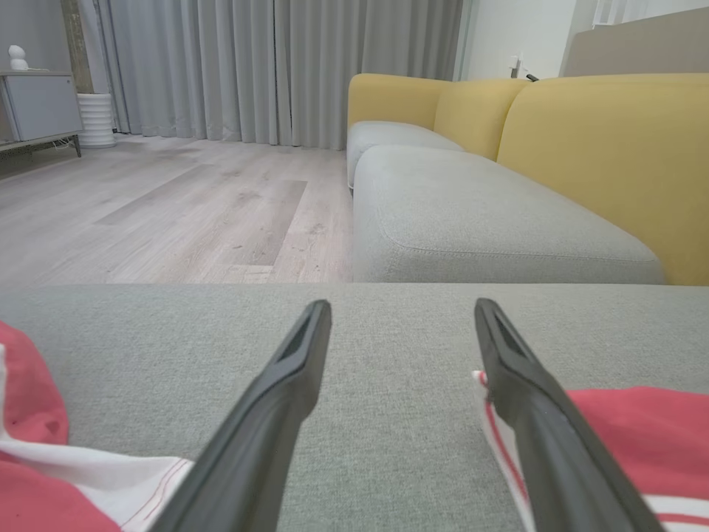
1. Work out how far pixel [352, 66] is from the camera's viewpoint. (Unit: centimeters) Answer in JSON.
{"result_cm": 320.0}
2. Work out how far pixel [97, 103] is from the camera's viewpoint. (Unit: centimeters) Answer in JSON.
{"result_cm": 261.7}
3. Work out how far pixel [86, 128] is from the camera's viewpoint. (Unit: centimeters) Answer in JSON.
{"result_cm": 261.4}
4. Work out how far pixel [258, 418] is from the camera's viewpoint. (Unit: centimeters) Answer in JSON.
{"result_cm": 6.7}
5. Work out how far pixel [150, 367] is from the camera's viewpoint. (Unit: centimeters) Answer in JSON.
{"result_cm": 24.5}
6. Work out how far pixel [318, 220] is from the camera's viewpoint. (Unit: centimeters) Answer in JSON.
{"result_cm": 163.2}
